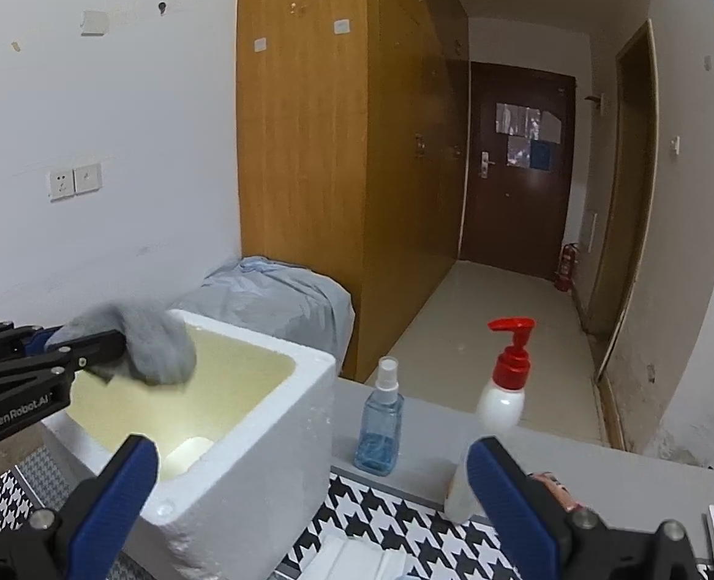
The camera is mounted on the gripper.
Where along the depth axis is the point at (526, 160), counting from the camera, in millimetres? 3179 mm
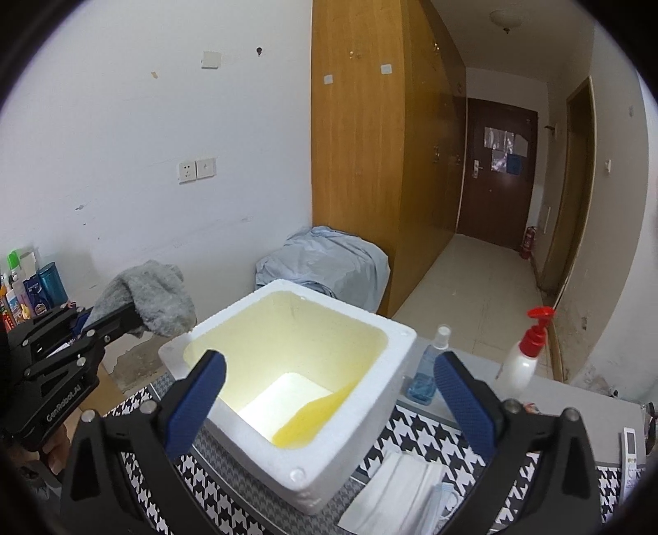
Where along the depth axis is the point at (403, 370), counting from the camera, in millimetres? 215 mm
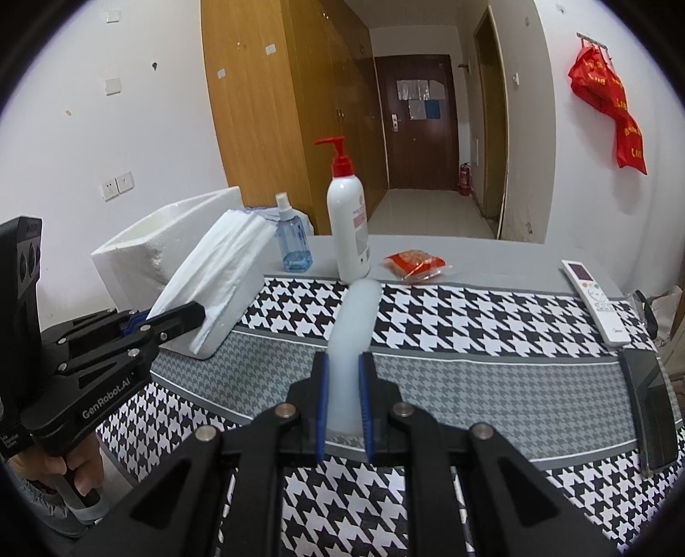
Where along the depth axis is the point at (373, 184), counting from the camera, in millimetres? 2774 mm
